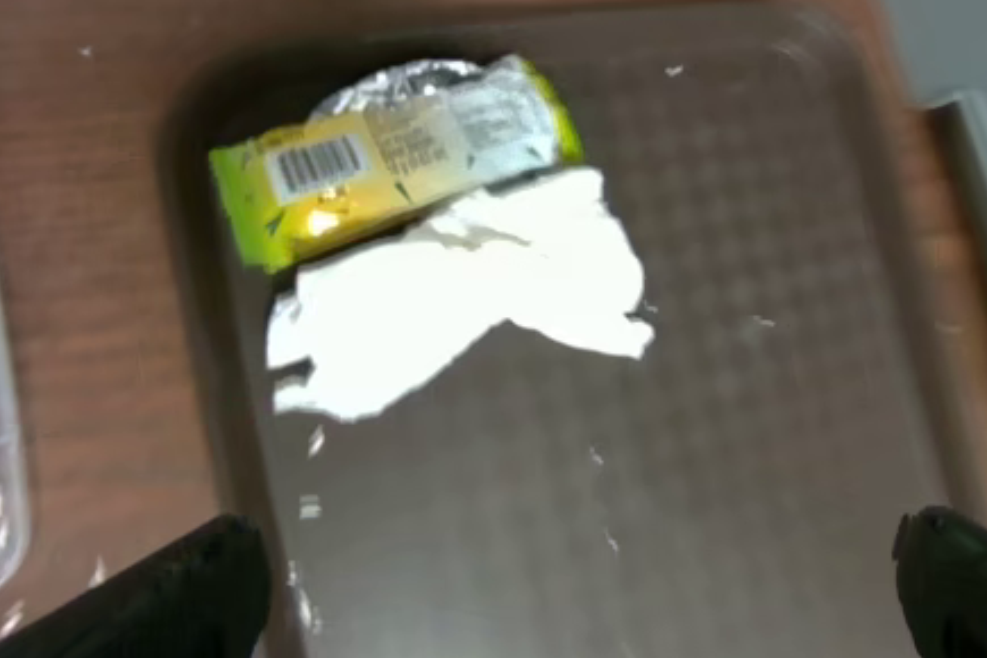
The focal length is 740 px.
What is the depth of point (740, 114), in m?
0.334
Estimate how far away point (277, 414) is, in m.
0.254
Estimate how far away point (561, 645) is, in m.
0.271
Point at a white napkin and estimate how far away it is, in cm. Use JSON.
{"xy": [518, 255], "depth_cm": 26.7}
